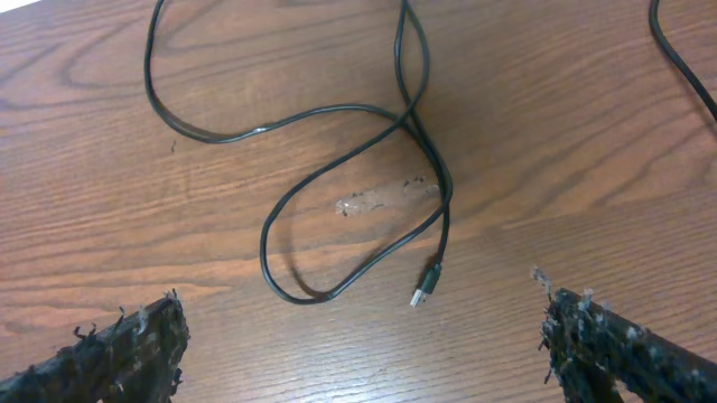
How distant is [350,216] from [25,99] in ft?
1.186

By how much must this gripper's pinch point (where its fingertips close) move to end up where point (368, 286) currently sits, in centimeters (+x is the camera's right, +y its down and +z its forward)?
(1.0, 3.0, 18.1)

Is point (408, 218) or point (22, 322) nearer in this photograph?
point (408, 218)

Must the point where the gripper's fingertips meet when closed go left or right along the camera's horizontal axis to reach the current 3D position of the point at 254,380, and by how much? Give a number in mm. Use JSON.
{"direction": "left", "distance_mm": 76}

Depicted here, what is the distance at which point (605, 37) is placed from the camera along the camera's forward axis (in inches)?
11.45

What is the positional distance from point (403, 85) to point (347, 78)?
50 millimetres

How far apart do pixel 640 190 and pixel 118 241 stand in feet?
1.380

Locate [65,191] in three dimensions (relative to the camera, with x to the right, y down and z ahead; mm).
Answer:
(-271, -7, 336)

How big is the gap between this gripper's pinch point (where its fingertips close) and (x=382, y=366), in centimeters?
18.8

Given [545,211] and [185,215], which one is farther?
[185,215]

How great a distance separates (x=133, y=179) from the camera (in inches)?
12.89

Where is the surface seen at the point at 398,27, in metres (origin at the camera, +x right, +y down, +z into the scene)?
(0.038, -0.152, 0.319)

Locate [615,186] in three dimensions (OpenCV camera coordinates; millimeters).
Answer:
(191, -10, 265)

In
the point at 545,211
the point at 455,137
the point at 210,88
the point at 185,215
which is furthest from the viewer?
the point at 210,88

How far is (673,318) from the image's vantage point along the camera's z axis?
0.241m

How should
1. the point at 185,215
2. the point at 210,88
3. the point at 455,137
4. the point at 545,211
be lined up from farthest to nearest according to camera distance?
the point at 210,88 → the point at 185,215 → the point at 455,137 → the point at 545,211

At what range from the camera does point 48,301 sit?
0.313m

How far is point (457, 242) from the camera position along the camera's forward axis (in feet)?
0.895

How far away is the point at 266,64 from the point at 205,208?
0.142 m

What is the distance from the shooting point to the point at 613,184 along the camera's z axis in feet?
0.870

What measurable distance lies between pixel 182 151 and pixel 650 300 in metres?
0.383

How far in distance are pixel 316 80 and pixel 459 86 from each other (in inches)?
4.86

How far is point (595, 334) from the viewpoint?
7.0 centimetres

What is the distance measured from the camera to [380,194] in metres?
0.290

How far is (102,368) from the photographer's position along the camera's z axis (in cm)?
6.8

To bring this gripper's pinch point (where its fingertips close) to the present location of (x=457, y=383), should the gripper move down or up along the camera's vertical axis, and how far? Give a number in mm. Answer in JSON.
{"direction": "down", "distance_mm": 93}

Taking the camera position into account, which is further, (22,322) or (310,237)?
(22,322)
